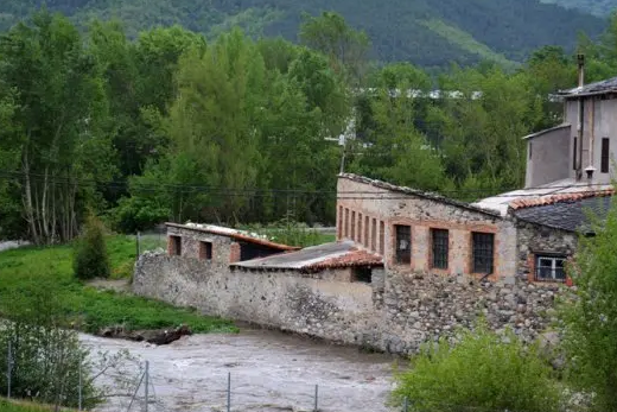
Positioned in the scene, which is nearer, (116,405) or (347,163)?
(116,405)

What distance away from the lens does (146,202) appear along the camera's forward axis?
67.2 meters

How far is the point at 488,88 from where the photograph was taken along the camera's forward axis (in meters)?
76.7

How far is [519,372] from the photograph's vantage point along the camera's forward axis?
2718cm

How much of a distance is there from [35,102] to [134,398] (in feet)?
115

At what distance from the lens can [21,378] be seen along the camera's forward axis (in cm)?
3025

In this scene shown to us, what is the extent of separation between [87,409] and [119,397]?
1.91 metres

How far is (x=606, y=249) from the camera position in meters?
25.9

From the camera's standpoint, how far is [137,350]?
133 feet

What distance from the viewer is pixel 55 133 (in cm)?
6472

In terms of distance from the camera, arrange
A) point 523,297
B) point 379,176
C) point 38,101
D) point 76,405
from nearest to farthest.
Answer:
point 76,405 < point 523,297 < point 38,101 < point 379,176

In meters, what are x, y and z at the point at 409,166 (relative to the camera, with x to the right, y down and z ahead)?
(5.98, -2.31, 73.13)

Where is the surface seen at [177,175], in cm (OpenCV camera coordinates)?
(-701, -165, 6636)

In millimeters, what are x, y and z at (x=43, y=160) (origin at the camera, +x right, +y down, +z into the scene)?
(-13806, -2347, 64641)

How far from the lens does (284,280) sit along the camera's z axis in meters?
42.6

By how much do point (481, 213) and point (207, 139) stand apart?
111 ft

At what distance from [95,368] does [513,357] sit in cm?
1341

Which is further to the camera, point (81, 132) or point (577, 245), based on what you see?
point (81, 132)

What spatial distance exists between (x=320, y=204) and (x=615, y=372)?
1965 inches

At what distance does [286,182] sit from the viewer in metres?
73.7

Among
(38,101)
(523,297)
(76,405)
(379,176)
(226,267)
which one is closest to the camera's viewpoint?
(76,405)

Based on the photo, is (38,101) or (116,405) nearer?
(116,405)

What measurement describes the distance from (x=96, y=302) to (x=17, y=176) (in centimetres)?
1660
